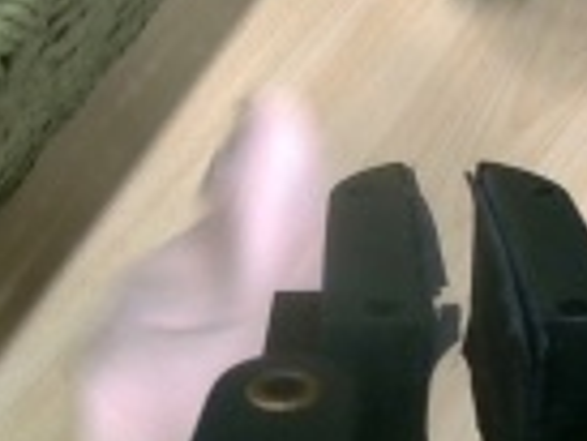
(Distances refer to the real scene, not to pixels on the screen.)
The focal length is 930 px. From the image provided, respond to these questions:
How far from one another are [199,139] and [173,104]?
13mm

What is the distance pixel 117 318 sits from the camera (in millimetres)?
270

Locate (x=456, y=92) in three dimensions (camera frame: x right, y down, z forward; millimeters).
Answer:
(57, -45, 319)

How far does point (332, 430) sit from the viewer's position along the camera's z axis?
67 millimetres

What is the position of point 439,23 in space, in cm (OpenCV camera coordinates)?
(5.1, -6.9, 32.1)

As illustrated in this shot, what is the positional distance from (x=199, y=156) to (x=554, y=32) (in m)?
0.143

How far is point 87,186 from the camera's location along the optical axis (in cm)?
27.5

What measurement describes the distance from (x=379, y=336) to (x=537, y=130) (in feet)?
0.862

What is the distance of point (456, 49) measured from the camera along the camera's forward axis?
0.321m

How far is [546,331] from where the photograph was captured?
7.6 centimetres

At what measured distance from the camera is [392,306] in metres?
0.081

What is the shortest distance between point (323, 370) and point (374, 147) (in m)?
0.236

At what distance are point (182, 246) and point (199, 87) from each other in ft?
0.167

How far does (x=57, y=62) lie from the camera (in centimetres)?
20.0

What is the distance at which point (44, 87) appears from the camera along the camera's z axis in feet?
0.676

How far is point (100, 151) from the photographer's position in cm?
27.7

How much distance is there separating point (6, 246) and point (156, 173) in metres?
0.047

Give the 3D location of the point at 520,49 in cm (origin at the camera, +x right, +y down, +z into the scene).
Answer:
(8.2, -6.2, 32.9)
